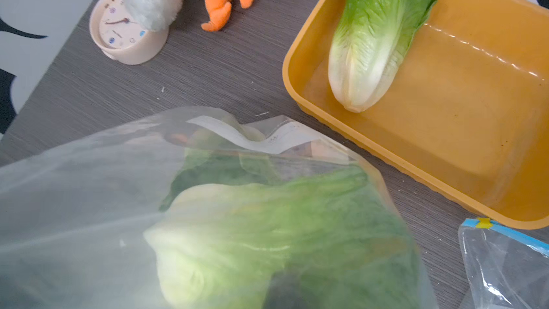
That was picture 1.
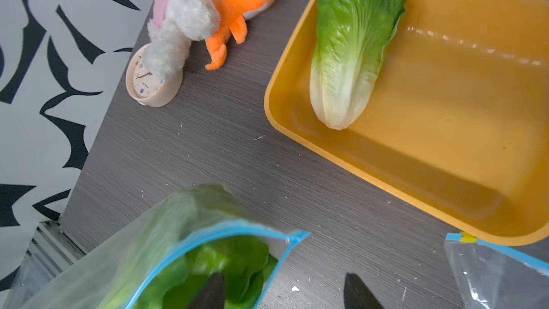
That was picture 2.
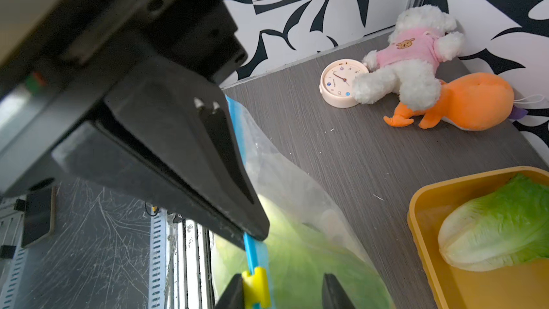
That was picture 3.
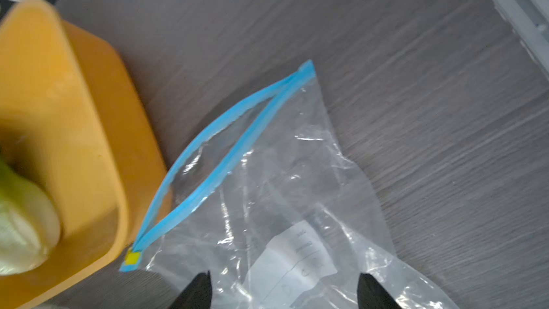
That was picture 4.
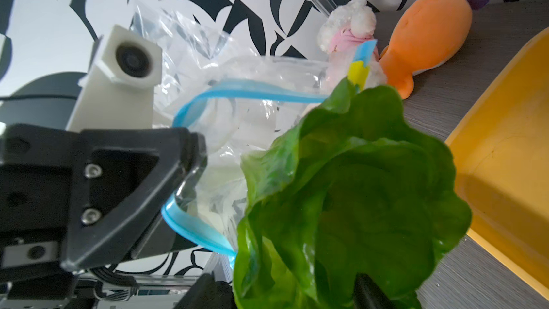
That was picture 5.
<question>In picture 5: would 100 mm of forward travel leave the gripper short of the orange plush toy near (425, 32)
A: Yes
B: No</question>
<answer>A</answer>
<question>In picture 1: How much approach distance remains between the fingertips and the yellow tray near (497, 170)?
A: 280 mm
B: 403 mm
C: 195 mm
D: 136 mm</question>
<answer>C</answer>
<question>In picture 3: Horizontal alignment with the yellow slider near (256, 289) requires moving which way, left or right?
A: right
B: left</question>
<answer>B</answer>
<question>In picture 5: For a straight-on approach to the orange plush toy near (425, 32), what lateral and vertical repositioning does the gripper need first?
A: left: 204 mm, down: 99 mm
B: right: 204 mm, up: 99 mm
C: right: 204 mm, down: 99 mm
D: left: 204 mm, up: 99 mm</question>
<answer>B</answer>
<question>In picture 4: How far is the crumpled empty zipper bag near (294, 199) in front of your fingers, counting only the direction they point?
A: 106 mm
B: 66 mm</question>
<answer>A</answer>
